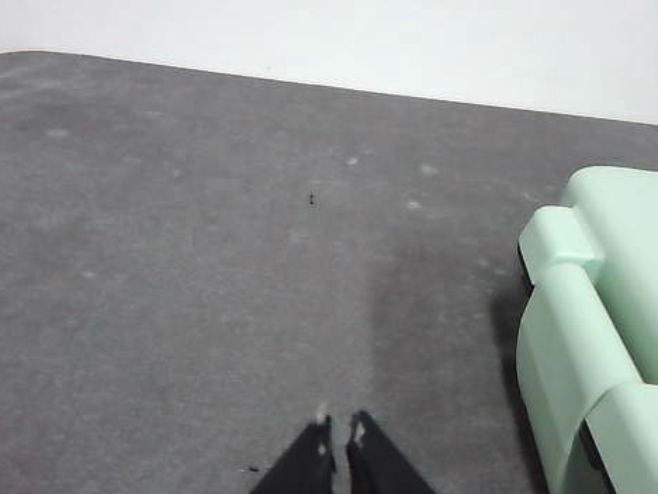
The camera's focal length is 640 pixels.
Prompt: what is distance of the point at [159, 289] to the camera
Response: approximately 350 mm

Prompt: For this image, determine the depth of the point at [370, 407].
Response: approximately 288 mm

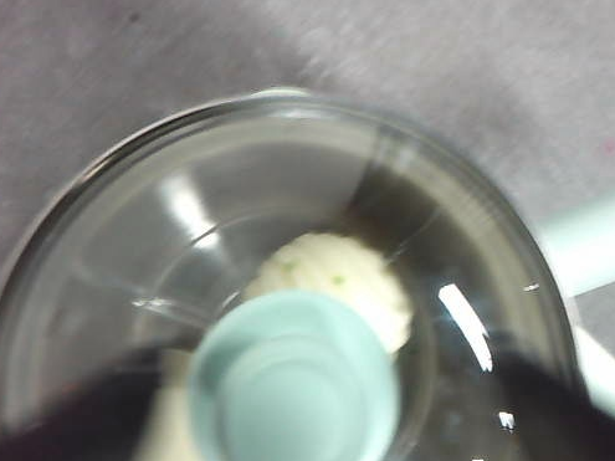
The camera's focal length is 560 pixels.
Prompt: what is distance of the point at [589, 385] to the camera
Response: approximately 236 mm

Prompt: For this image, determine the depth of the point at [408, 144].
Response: approximately 157 mm

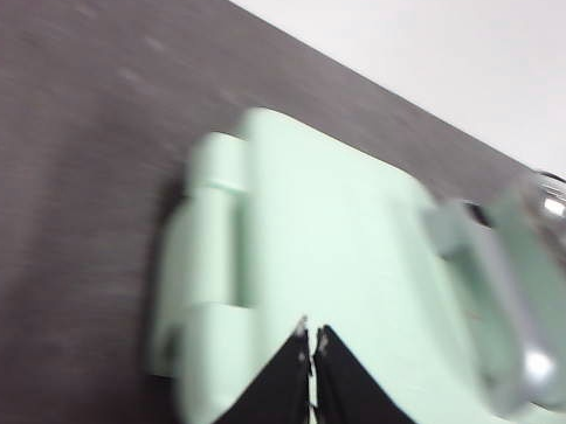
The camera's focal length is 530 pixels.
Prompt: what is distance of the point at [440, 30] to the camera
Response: approximately 764 mm

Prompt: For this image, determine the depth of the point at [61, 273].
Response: approximately 297 mm

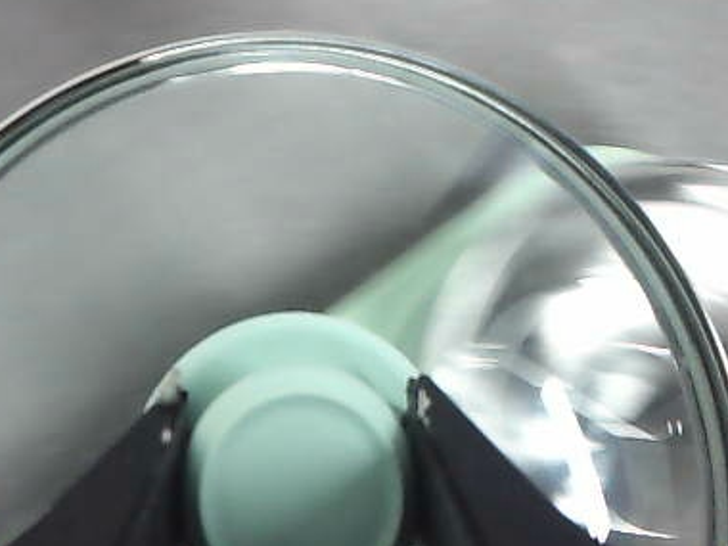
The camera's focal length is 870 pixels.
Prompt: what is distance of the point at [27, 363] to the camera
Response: approximately 152 mm

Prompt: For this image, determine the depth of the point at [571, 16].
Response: approximately 425 mm

